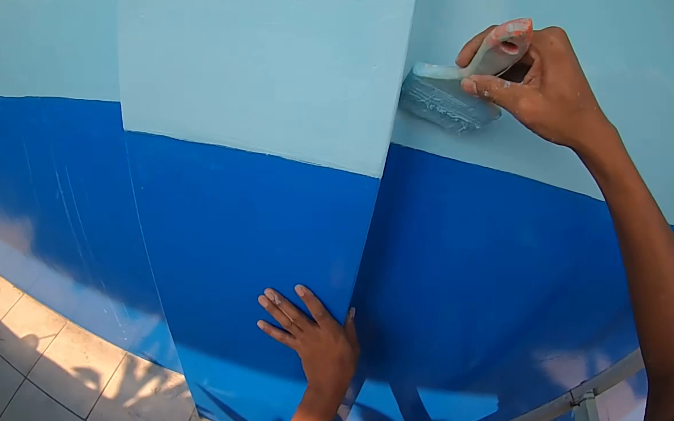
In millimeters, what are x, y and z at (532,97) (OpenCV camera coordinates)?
(145, -83, 222)

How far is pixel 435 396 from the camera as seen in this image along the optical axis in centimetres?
78.8

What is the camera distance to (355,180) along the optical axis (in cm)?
36.4

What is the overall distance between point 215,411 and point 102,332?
0.486 m

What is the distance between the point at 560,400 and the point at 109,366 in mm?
1208

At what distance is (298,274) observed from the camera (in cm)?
44.3

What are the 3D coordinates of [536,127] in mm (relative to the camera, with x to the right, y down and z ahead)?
(151, -62, 230)

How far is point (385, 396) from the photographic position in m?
0.779

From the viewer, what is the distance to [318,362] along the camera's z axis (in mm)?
466

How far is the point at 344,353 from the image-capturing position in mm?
469

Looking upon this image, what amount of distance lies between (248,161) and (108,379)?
952 millimetres

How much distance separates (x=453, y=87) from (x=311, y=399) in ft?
1.394

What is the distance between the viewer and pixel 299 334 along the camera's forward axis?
48.7 centimetres

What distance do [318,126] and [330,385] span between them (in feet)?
1.138

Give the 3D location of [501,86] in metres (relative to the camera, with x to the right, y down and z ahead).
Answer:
(0.130, -0.096, 0.243)

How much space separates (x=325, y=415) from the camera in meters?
0.415

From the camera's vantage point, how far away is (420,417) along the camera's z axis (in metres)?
0.827
